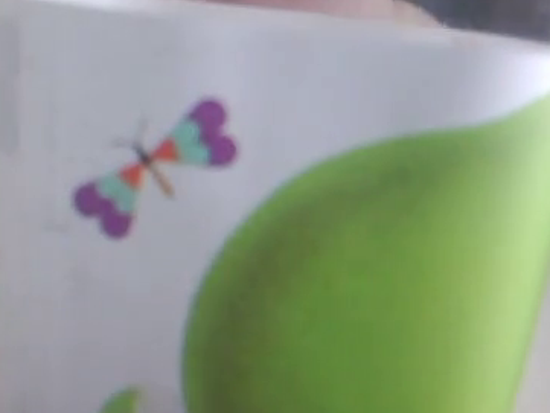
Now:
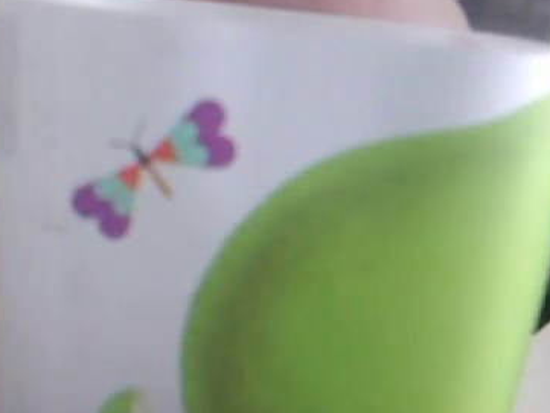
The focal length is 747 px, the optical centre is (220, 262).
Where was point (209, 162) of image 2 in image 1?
moved
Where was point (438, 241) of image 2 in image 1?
moved
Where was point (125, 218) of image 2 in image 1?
moved
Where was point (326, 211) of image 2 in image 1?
moved
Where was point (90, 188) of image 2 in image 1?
moved
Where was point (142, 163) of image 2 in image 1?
moved
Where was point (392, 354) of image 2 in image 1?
moved
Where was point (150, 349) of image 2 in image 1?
moved
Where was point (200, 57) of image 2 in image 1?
moved
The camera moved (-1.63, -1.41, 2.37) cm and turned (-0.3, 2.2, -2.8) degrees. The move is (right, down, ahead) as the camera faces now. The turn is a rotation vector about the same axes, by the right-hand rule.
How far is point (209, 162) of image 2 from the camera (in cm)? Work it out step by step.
Match in image 1: it moved, so can't triangulate
Depth by eye ≈ 7.0 cm
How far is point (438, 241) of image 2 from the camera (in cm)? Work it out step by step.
Match in image 1: it moved, so can't triangulate
Depth by eye ≈ 7.3 cm
